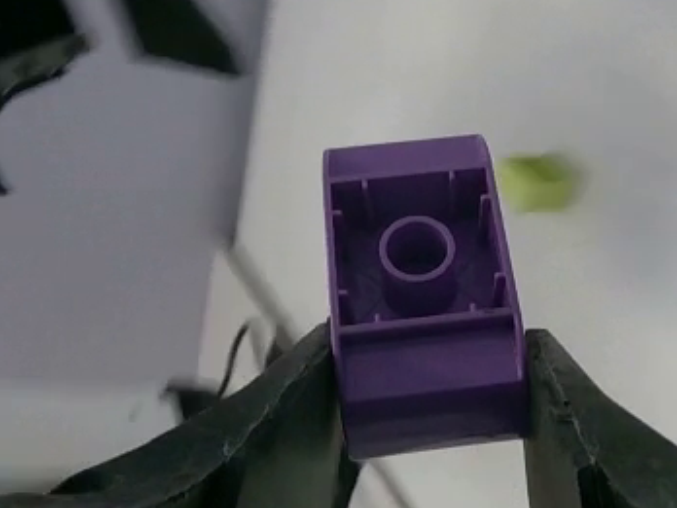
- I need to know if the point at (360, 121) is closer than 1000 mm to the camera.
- Yes.
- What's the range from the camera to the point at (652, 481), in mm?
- Maybe 72 mm.
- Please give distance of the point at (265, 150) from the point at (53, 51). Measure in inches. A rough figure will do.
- That's roughly 20 in.
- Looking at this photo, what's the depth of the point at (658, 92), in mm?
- 363 mm.
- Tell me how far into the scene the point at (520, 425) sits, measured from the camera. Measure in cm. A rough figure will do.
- 13 cm.
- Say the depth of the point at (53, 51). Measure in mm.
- The camera is 317 mm from the point at (53, 51).
